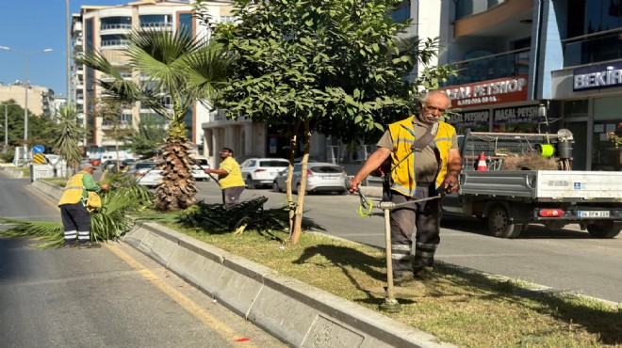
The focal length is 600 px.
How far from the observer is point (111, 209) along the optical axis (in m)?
11.5

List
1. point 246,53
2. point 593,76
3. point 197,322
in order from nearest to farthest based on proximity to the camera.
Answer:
point 197,322
point 246,53
point 593,76

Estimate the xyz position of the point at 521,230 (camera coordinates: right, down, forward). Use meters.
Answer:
(4.19, 1.13, 12.02)

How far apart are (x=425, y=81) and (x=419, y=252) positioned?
2.80m

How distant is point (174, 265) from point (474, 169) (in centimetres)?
721

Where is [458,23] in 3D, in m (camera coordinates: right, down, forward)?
(6.42, -6.58, 26.31)

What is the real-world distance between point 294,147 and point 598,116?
14.1 meters

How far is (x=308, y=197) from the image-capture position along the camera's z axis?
2419cm

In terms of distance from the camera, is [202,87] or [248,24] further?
[202,87]

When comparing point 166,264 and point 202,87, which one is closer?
point 166,264

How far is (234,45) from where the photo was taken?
7.98 metres

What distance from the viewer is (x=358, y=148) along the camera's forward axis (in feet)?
31.3

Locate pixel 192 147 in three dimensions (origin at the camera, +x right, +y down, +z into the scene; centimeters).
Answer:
(-289, -66, 1477)

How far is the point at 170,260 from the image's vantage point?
339 inches

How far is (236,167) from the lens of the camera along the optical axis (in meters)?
12.7

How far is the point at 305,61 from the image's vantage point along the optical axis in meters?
7.53

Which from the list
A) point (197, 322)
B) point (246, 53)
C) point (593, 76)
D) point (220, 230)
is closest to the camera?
point (197, 322)

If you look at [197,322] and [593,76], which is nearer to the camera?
[197,322]

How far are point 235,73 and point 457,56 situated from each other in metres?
20.2

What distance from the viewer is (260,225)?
9961 mm

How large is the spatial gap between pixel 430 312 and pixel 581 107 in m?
17.3

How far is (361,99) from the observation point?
7.72 meters

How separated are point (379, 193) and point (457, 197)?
12873 mm
